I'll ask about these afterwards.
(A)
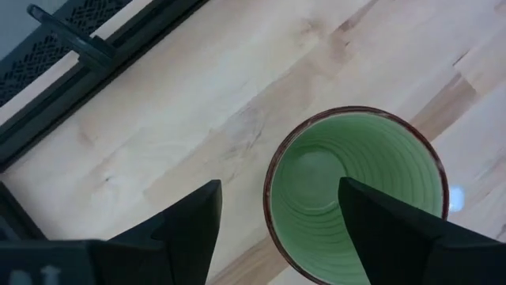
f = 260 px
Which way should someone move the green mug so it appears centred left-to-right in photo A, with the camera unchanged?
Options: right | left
left
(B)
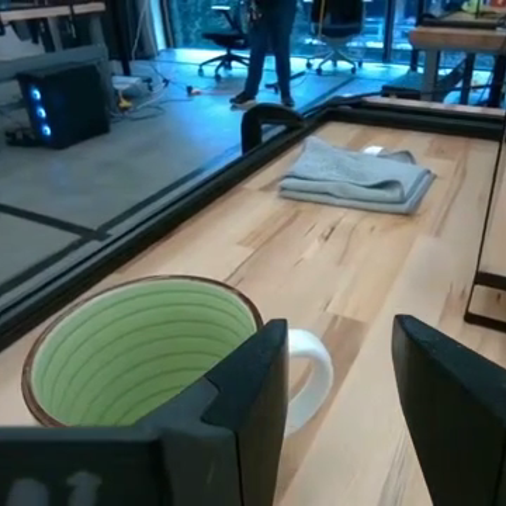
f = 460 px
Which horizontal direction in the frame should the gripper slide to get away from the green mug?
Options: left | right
right
